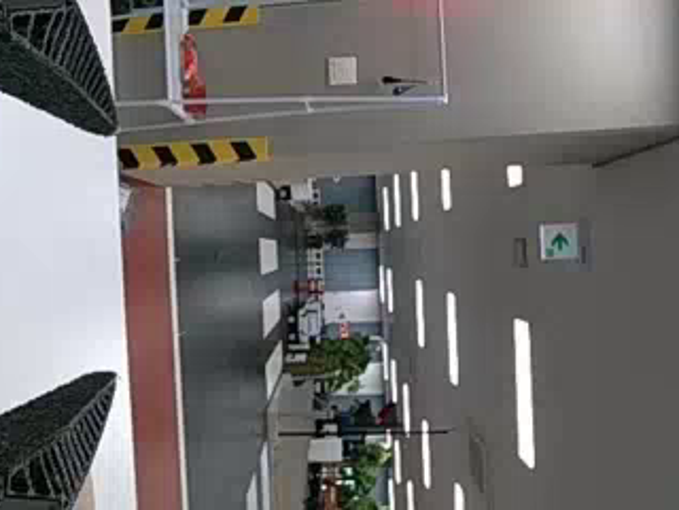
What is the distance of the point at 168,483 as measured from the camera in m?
2.75

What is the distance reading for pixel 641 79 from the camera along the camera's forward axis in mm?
2097

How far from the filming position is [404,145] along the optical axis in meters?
2.13

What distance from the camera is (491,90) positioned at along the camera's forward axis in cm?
209.2

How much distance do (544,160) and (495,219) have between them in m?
2.00

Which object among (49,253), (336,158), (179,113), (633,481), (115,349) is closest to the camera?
(49,253)

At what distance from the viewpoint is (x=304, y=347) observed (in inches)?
369.55

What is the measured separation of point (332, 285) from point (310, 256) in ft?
2.71

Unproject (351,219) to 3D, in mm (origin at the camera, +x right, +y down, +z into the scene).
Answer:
(239, -796, 10513)

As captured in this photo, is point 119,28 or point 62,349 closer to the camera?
point 62,349

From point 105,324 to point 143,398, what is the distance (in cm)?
219.1

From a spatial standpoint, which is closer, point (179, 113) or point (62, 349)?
point (62, 349)

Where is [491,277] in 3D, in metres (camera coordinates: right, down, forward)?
(1.547, 0.229, 4.883)

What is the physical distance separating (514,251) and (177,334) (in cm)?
292.3

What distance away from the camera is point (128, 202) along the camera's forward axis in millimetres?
2054

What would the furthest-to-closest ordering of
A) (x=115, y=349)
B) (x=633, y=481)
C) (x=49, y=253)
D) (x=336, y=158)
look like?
(x=633, y=481) → (x=336, y=158) → (x=115, y=349) → (x=49, y=253)

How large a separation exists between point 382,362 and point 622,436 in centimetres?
767.7

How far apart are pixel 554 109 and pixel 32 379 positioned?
87.36 inches

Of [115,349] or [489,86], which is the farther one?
[489,86]

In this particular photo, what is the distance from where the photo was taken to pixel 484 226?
196.92 inches

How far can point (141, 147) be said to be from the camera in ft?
6.85

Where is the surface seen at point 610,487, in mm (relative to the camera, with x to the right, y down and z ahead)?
(1627, 1407, 2915)

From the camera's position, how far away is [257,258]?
6.63 metres
